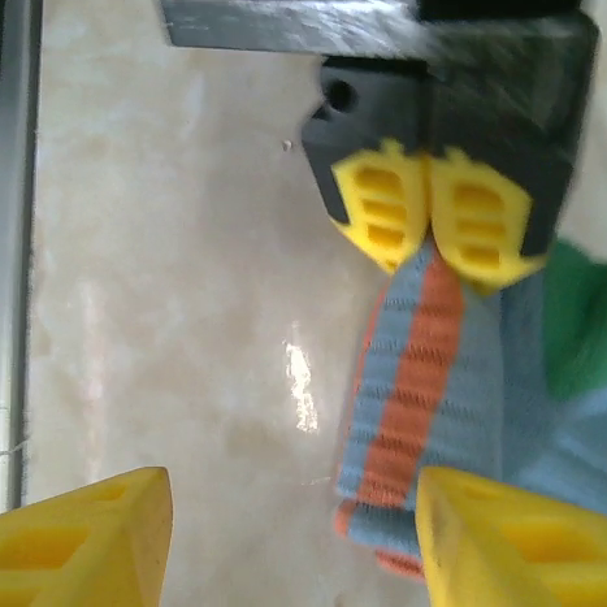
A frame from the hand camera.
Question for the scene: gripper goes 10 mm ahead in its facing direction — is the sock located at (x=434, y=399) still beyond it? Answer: Yes.
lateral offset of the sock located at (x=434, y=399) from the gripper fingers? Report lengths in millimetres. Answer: 32 mm to the right.
